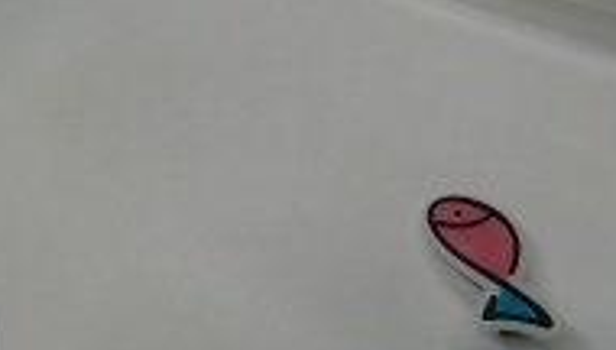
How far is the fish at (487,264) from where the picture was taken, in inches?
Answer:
around 7.1 inches
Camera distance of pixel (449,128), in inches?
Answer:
around 9.0 inches
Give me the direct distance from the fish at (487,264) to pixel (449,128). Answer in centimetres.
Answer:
around 5.9 centimetres
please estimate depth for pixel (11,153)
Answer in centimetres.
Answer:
around 25.4 centimetres
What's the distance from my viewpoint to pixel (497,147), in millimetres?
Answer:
around 219 millimetres
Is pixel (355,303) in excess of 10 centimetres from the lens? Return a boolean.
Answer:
true
